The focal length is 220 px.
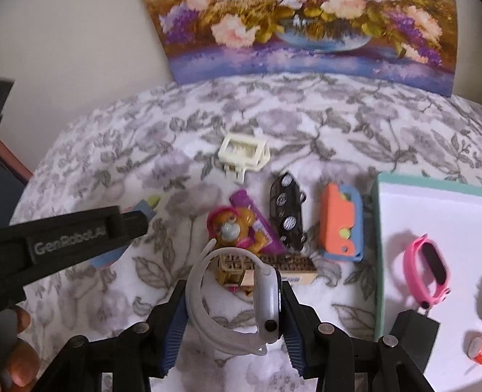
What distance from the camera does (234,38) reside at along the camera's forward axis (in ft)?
1.13

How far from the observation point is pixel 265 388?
0.431ft

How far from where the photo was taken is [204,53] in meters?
0.38

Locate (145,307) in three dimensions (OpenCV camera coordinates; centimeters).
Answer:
(-9.8, 11.2, 19.2)

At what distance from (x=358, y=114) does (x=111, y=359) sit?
352 mm

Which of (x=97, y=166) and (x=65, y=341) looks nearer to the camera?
(x=65, y=341)

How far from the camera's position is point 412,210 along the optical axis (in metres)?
0.18

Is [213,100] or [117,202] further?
[213,100]

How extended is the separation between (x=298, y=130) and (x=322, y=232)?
148 millimetres

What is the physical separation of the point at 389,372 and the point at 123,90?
68.5 centimetres

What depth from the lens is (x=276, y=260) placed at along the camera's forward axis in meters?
0.17

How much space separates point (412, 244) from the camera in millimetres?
148

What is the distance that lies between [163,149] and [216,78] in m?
0.21

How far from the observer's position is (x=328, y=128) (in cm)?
26.9

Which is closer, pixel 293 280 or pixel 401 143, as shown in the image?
pixel 293 280

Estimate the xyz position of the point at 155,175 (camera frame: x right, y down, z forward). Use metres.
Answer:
(-0.116, -0.030, 0.289)

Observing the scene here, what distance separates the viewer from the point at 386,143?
0.24m
